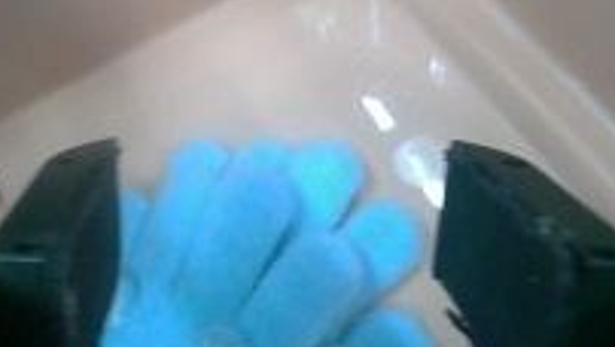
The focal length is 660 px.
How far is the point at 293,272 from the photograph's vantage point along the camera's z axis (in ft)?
0.534

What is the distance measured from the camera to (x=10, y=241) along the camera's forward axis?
0.234 ft

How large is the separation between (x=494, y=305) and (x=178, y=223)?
9.7 cm

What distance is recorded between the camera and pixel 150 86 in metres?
0.212

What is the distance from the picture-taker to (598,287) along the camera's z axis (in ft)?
0.241

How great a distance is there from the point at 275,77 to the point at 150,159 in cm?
4.7

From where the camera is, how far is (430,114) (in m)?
0.201

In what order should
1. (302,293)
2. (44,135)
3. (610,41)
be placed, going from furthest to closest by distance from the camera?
(44,135) > (610,41) > (302,293)

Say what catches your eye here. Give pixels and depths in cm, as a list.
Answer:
- glove [257,333]: 15.4 cm

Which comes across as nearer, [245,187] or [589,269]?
[589,269]

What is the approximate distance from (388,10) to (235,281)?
0.353 ft

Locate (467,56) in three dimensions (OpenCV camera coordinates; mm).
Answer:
(48, -36, 209)

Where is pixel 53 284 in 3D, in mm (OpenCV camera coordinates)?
(-28, 12, 69)

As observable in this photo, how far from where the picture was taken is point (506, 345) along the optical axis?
88mm

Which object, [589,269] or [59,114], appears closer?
[589,269]

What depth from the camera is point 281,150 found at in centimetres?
19.1

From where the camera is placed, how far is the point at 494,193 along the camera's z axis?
91 millimetres
